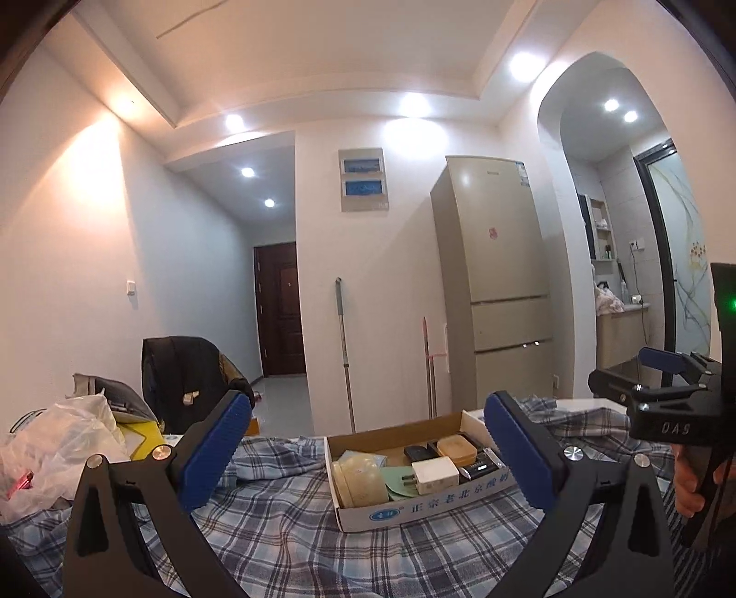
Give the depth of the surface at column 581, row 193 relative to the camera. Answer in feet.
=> Depth: 6.5ft.
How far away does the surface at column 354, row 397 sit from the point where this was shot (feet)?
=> Its depth is about 5.9ft.
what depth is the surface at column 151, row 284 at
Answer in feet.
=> I'd estimate 5.8ft.
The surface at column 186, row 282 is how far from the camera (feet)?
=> 7.7ft, roughly.
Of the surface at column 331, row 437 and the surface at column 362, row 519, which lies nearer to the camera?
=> That's the surface at column 362, row 519.
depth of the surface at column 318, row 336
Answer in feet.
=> I'd estimate 5.9ft.
